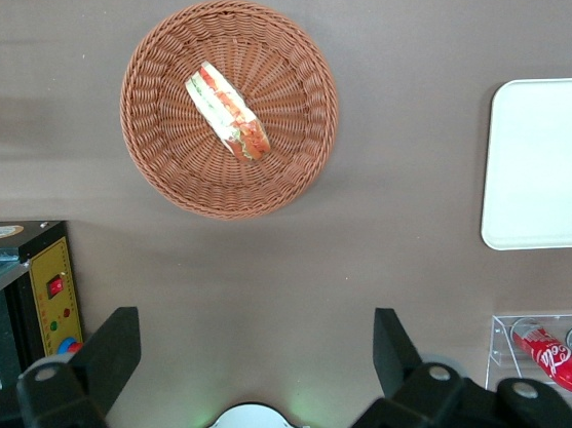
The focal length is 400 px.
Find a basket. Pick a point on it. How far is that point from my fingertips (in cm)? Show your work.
Where the fingertips would meet: pixel (259, 314), depth ≈ 16.3 cm
Basket: pixel (163, 48), depth ≈ 54.2 cm
Forward = object depth − fingertip depth = 54.2 − 16.3 = 37.9 cm
Right of the fingertips ≈ -15.9 cm
Down from the fingertips ≈ -24.1 cm
Distance = √(forward² + right² + down²) = √(37.9² + (-15.9)² + (-24.1)²) = 47.6 cm
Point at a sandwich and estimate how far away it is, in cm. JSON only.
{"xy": [227, 125], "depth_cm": 52.6}
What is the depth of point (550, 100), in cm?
59.4
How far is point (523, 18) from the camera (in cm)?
56.8
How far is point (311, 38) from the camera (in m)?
0.571
